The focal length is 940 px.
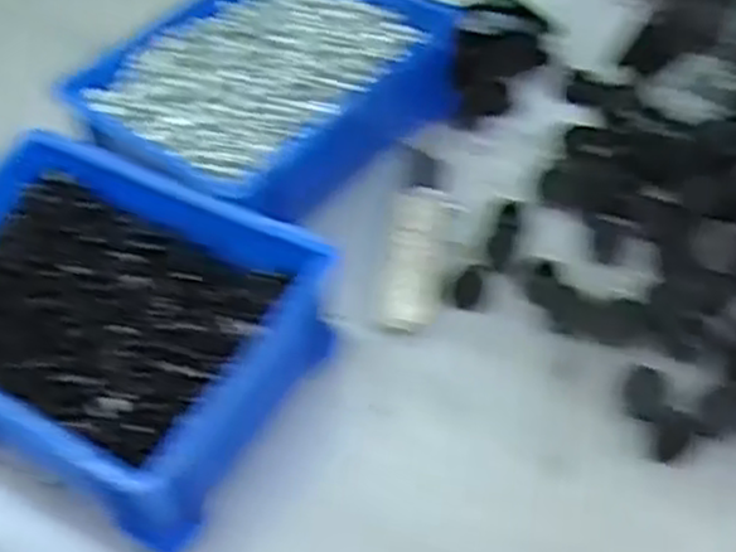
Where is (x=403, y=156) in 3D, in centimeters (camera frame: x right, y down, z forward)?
(2.0, -6.8, 54.3)

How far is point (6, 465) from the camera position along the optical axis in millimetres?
433

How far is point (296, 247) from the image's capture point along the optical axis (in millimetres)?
416

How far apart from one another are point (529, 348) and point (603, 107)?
0.626ft

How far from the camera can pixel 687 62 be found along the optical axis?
1.785 feet

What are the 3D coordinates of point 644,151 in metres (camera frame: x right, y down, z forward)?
(0.153, -0.068, 0.528)

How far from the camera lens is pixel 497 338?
463 mm

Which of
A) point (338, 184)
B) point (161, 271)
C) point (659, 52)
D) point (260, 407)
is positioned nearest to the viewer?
point (260, 407)

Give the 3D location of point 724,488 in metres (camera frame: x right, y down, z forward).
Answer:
(0.153, 0.092, 0.406)

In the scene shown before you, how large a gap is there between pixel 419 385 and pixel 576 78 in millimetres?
242

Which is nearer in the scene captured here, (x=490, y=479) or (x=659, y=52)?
(x=490, y=479)

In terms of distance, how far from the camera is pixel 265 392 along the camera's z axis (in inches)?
15.98

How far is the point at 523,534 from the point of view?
403mm

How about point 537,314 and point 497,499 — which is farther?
point 537,314

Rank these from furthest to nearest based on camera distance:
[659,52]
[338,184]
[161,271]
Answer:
[659,52], [338,184], [161,271]

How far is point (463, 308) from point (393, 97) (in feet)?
0.434

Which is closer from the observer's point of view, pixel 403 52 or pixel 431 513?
pixel 431 513

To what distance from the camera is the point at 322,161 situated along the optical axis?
0.496 meters

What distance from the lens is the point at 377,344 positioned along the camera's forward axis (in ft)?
1.494

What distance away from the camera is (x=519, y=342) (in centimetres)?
46.0

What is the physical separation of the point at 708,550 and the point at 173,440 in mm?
225

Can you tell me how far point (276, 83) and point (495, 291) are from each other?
166mm

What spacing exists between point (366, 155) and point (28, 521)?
25.9cm
